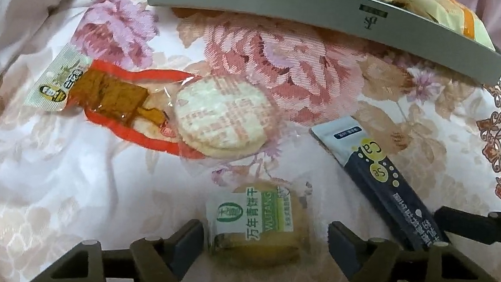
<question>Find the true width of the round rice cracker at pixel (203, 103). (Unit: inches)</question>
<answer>2.8 inches</answer>
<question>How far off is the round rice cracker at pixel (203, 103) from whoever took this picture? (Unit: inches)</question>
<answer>7.8 inches</answer>
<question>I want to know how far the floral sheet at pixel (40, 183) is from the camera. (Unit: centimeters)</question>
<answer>14.8 centimeters</answer>
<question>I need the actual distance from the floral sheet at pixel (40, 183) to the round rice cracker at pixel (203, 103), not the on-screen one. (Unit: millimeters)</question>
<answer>129 millimeters</answer>
